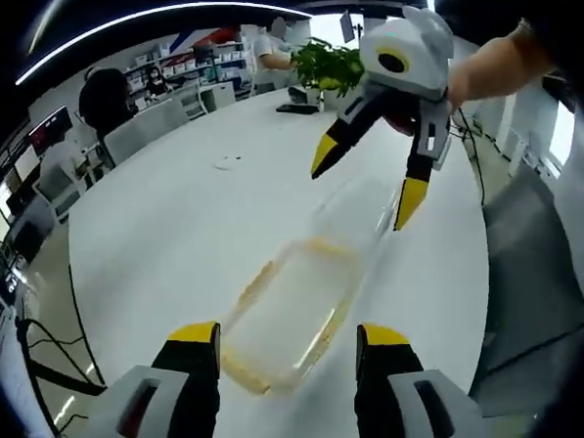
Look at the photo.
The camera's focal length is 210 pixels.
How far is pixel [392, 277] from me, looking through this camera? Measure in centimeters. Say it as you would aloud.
twenty-four centimetres
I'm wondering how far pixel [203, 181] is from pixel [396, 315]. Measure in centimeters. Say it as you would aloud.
forty-four centimetres
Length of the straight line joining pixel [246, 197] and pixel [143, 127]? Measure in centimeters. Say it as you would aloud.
eighty-two centimetres
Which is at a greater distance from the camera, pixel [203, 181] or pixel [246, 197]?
pixel [203, 181]
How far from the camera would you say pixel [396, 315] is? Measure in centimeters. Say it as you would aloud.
twenty centimetres
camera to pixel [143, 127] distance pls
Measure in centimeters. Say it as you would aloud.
seventy-three centimetres
